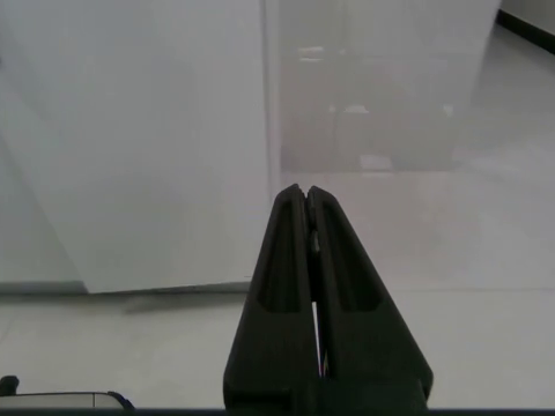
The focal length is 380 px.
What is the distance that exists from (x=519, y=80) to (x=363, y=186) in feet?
3.50

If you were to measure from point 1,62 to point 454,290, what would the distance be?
3.148 feet

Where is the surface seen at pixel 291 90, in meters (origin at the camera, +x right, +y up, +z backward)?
(0.043, 0.344, -1.100)

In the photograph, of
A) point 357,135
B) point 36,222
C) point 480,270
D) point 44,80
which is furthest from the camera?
point 357,135

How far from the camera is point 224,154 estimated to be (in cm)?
57.9

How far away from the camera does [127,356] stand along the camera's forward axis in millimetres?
787

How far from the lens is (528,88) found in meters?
1.58

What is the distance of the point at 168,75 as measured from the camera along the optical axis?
1.642 ft

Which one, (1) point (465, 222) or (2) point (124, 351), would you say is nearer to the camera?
(2) point (124, 351)

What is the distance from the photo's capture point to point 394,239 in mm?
995

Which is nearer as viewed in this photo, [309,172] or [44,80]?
[44,80]

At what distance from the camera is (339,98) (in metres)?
1.12

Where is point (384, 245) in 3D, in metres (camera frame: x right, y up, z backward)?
(0.280, -0.098, -0.982)

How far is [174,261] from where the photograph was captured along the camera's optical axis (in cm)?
76.3

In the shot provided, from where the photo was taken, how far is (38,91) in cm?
52.4

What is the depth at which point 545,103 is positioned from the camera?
1481 millimetres

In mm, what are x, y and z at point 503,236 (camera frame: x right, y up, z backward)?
(605, -76, -995)

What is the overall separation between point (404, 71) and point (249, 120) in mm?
712

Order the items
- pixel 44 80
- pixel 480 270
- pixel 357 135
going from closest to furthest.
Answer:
pixel 44 80
pixel 480 270
pixel 357 135

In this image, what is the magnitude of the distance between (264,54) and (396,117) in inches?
31.03

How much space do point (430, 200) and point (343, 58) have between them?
1.574ft

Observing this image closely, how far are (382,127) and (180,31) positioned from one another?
856 millimetres
